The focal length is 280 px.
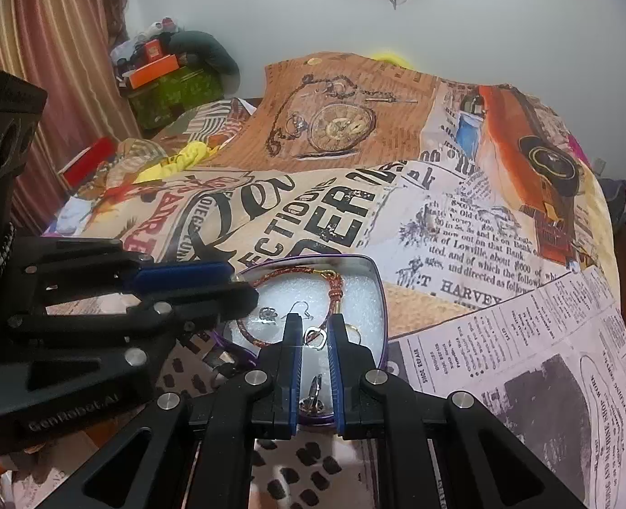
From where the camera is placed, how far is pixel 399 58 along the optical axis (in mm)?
1037

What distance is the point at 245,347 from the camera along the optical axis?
13.8 cm

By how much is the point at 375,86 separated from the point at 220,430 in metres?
0.609

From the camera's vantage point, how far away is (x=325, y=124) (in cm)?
49.3

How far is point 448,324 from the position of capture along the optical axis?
161 millimetres

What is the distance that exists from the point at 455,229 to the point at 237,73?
5.653 feet

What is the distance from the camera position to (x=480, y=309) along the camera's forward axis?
16.3cm

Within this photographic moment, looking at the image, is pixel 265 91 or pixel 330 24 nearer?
pixel 265 91

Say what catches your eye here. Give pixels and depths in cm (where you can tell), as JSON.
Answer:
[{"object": "plain white wall", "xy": [522, 13]}, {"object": "bed", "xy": [522, 340], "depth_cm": 14.0}, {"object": "purple tin", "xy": [373, 274], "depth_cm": 16.0}, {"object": "bedspread", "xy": [477, 236], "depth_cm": 20.2}, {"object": "silver charm", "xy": [315, 338], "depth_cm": 14.8}, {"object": "braided bracelet", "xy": [272, 274]}]

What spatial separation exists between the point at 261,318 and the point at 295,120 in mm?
455

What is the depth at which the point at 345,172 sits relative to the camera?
0.286 m

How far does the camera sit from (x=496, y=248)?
191 mm

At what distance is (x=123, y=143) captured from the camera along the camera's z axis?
2.744ft

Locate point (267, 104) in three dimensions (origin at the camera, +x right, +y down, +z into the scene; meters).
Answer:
(-0.103, -0.343, 0.572)

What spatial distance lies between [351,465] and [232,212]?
25.4cm

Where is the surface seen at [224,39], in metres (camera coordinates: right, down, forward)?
(-0.520, -1.274, 1.240)

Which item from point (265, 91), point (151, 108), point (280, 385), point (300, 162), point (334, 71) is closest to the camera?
point (280, 385)

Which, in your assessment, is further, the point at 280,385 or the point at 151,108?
the point at 151,108
